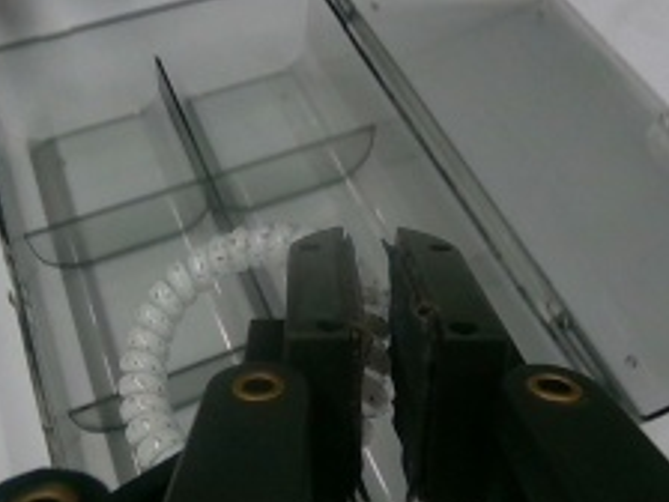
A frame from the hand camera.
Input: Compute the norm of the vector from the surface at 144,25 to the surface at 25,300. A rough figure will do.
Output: 105 mm
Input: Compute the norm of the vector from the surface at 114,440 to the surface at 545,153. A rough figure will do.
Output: 186 mm
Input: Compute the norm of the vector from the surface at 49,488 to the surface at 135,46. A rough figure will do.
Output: 192 mm
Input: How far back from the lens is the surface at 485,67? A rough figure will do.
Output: 278 mm
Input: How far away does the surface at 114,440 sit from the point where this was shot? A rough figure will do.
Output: 183 mm
